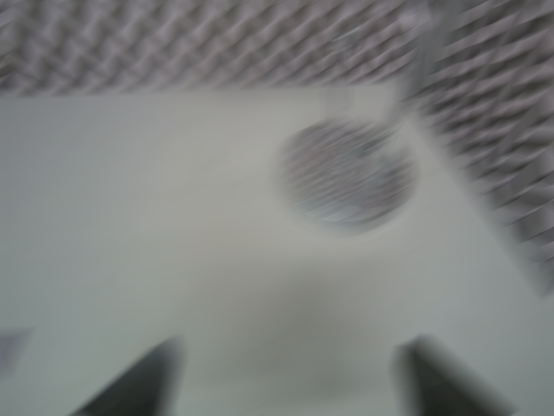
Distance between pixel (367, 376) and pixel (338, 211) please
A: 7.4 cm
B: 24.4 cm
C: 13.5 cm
C
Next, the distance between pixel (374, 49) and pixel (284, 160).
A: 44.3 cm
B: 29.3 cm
B
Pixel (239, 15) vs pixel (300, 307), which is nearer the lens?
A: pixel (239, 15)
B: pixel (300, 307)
B
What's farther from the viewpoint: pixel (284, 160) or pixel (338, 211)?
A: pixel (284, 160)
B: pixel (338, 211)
A
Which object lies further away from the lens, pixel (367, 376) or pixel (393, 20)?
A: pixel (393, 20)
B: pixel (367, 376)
A
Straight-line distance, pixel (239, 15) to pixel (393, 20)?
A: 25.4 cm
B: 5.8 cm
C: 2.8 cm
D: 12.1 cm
A
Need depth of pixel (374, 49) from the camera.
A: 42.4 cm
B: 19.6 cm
A
